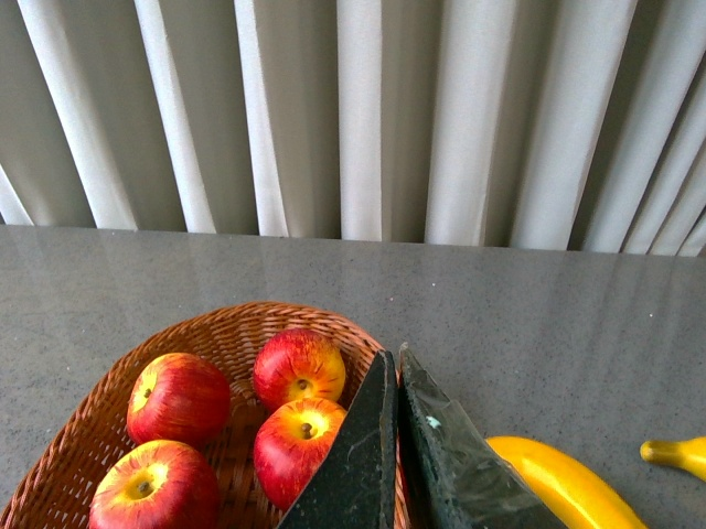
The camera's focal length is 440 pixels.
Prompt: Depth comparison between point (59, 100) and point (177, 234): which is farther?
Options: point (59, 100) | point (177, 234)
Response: point (177, 234)

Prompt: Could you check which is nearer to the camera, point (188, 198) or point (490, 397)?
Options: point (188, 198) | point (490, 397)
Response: point (490, 397)

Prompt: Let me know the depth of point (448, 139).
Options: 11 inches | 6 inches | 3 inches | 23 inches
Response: 23 inches

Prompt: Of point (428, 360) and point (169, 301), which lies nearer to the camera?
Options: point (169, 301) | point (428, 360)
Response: point (428, 360)

